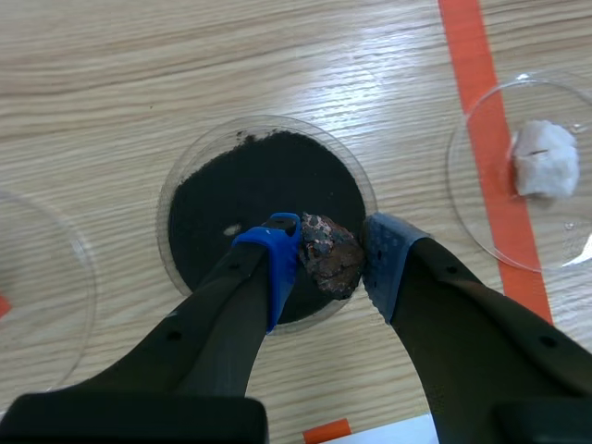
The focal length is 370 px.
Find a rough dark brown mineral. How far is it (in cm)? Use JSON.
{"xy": [331, 253], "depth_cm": 13.4}
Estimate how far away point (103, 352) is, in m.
0.157
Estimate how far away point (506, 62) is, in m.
0.182
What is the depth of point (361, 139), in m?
0.173
